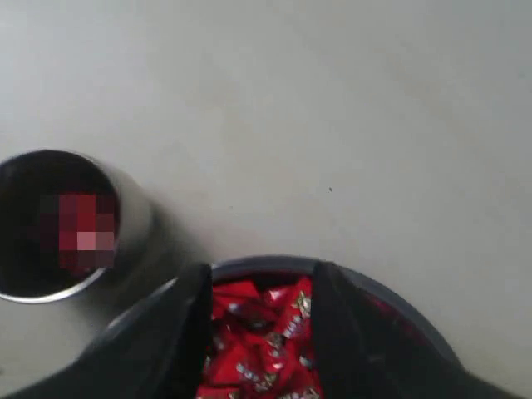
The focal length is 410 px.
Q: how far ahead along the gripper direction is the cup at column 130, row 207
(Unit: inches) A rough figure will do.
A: approx. 3 in
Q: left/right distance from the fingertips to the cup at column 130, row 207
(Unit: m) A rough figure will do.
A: left: 0.06 m
